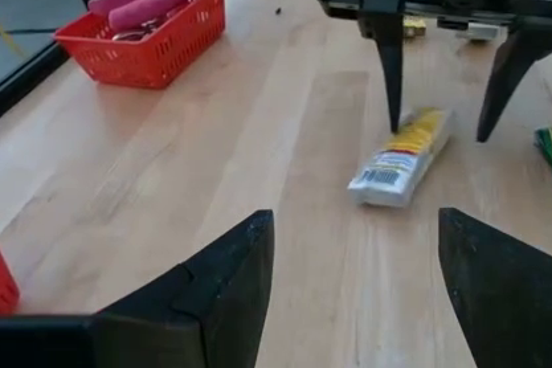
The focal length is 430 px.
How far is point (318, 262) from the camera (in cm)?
23.4
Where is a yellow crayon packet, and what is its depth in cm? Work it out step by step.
Pixel: (400, 155)
Endpoints: (385, 144), (424, 174)
Size in pixels = √((424 - 385)² + (174 - 144)²) = 49 px
Physical size ≈ 3.1 cm
Depth = focal length · physical size / size in pixels = 430 · 3.1 / 49 = 27.2 cm
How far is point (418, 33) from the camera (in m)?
0.410
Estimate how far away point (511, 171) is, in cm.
26.8
